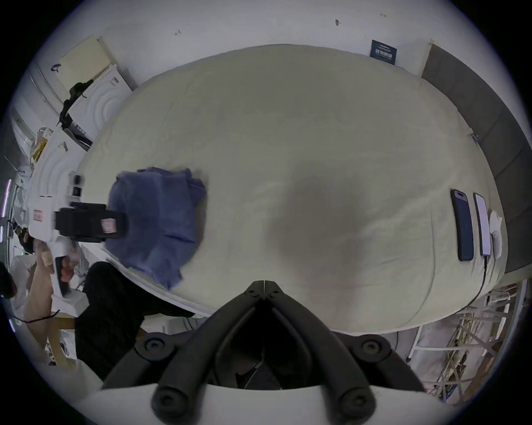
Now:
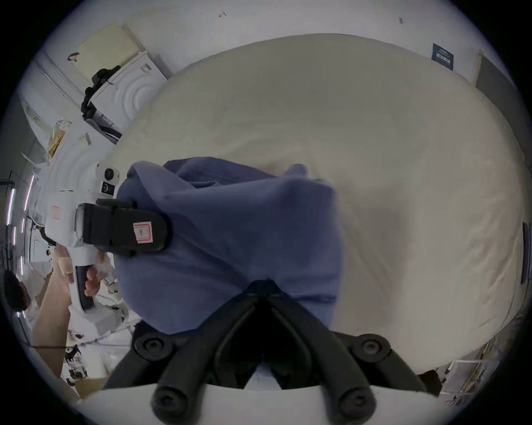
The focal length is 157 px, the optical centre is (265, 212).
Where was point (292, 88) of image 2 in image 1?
[179, 116]
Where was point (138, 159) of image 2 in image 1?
[102, 165]
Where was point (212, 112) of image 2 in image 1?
[140, 135]
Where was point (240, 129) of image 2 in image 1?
[147, 147]
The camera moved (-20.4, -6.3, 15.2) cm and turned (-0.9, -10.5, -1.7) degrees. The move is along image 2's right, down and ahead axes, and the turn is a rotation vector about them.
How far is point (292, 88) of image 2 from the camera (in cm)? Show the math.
Same point in image 1: (179, 116)
Lens distortion: too large to triangulate
Depth by eye ≈ 20.9 cm
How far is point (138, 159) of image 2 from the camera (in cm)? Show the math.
Same point in image 1: (102, 165)
Lens distortion: too large to triangulate
Depth by eye ≈ 29.4 cm
